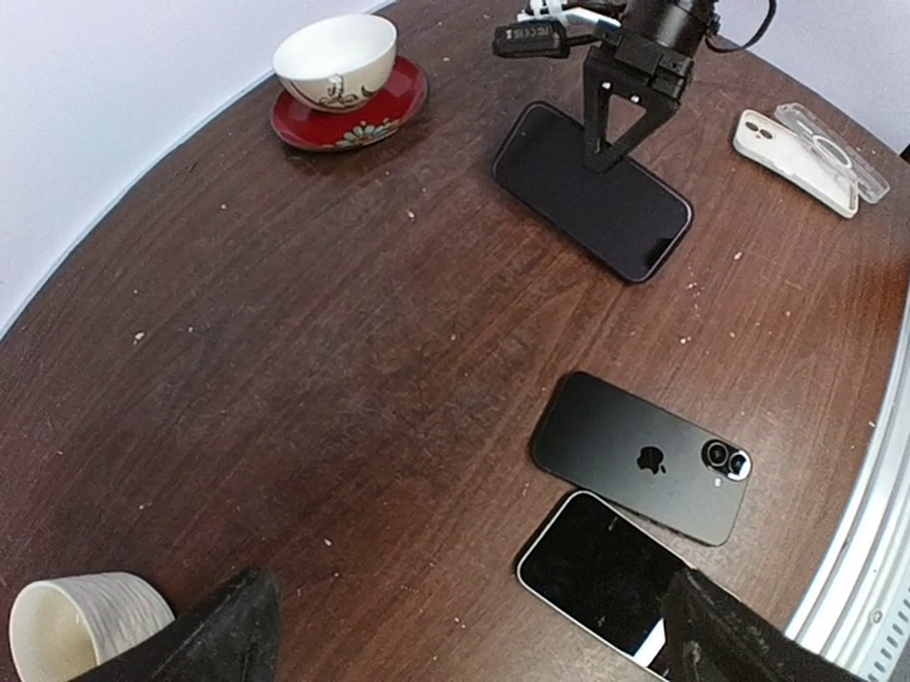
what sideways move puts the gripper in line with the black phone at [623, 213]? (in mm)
Right by 109 millimeters
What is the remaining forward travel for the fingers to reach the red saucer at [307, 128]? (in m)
About 0.387 meters
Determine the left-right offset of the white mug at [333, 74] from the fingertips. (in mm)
Left by 117 millimeters
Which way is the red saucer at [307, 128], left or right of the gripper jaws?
Left
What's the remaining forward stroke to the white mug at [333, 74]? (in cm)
About 34.4 centimeters
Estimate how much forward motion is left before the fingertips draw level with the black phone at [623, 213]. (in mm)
About 276 millimeters
